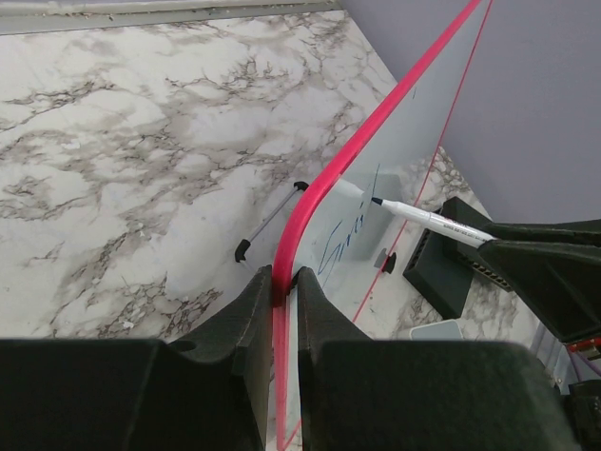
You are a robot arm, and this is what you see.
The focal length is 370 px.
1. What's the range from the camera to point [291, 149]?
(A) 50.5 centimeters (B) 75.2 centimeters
A
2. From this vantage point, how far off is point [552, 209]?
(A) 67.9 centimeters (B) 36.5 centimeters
A
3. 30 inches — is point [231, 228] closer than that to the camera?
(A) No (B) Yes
B
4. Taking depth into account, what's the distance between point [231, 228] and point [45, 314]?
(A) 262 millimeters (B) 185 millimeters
B
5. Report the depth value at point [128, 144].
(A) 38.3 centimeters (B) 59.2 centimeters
A
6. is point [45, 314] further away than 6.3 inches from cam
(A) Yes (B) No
A
